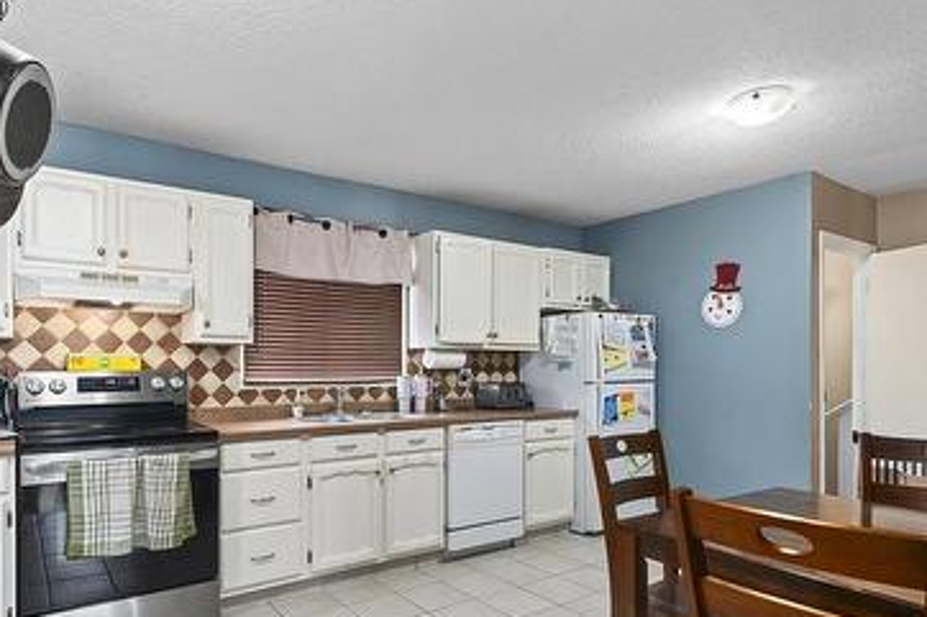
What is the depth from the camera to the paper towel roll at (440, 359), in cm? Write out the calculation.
Edge pixels: (420, 359), (467, 359)
Physical size across the line of sight ≈ 32.7 cm
Size in pixels = 467 − 420 = 47 px
Focal length ≈ 610 px
Distance = focal length × physical size / size in pixels = 610 × 32.7 / 47 = 424.4 cm
